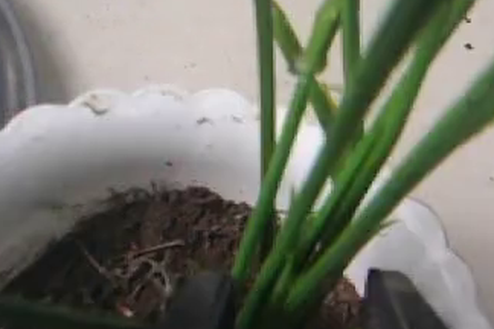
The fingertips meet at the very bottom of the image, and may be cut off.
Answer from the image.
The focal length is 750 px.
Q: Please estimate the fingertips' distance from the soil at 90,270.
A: 6.5 cm
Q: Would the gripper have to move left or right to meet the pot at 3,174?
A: Left
